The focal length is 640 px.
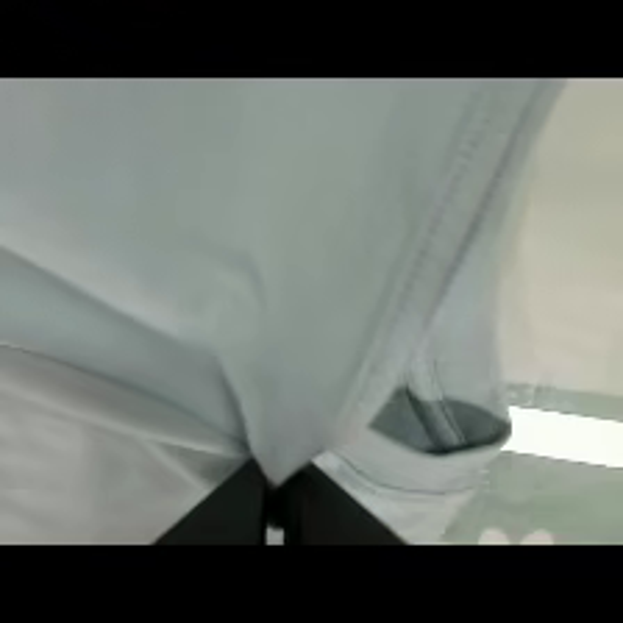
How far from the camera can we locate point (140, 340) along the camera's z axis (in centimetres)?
24.1

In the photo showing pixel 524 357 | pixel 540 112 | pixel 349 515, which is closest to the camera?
pixel 349 515

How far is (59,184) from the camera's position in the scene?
8.55 inches

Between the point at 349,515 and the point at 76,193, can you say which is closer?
the point at 349,515

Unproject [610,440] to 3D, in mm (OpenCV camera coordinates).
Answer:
(129, 36, 244)

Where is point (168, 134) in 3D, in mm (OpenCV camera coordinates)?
(-33, -68, 205)

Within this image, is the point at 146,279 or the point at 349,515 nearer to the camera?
the point at 349,515

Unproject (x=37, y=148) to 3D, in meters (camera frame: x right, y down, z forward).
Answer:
(-0.077, -0.065, 0.211)

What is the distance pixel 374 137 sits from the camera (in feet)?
0.650

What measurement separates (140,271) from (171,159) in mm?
42

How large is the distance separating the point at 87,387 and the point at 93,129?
3.99 inches

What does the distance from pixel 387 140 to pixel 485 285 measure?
0.058 metres

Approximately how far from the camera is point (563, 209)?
19.8 cm

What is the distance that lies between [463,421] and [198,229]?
0.397 feet

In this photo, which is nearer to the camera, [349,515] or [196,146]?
[349,515]

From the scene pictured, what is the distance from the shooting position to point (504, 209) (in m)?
0.199

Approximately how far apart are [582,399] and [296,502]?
132 mm

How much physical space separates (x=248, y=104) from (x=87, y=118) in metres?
0.052

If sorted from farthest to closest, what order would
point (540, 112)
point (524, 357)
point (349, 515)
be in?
point (524, 357) > point (540, 112) > point (349, 515)

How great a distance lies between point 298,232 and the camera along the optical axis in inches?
8.50

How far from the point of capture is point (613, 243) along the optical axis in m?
0.202

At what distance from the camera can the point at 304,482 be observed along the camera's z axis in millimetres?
168

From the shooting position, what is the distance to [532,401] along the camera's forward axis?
238 mm
